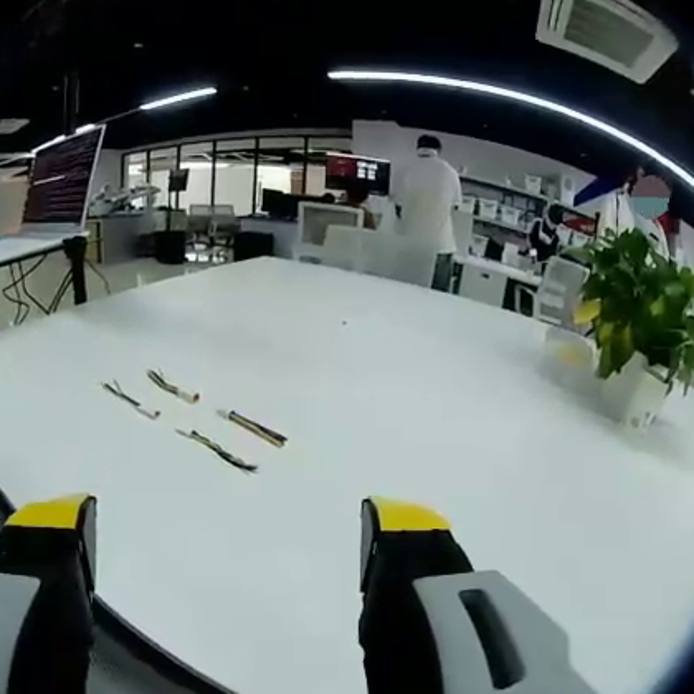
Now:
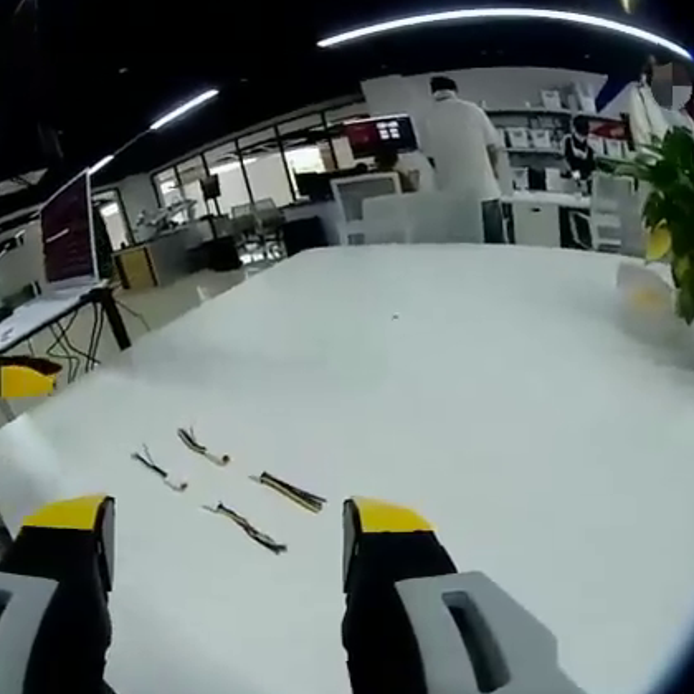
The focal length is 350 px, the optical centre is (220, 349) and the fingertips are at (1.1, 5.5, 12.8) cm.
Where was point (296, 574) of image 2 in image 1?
[266, 491]
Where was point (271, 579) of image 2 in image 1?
[242, 494]
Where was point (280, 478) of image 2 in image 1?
[248, 418]
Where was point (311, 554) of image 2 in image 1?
[278, 477]
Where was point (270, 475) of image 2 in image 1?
[238, 414]
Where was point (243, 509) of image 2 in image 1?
[215, 437]
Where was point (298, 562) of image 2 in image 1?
[267, 483]
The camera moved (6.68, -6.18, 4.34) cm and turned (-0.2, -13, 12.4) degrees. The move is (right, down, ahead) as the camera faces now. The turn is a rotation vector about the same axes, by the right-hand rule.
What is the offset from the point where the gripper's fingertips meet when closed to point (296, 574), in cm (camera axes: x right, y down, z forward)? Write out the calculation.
Same point in image 1: (266, 491)
Lens distortion: too large to triangulate
Estimated depth ≈ 20.6 cm
Right of the camera ≈ 5.3 cm
Down from the camera ≈ 15.9 cm
Offset = (right, down, depth) - fingertips = (5.3, 15.9, 20.6) - (1.1, 5.5, 12.8) = (4.2, 10.4, 7.8) cm
If I closed now, would that point be between the fingertips? no
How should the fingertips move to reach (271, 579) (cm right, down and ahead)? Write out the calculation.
Same point in image 1: (242, 494)
Lens distortion: too large to triangulate
Estimated depth ≈ 20.8 cm
Right of the camera ≈ 3.6 cm
Down from the camera ≈ 16.3 cm
Offset = (right, down, depth) - fingertips = (3.6, 16.3, 20.8) - (1.1, 5.5, 12.8) = (2.5, 10.8, 8.0) cm
If I closed now, would that point be between the fingertips? no
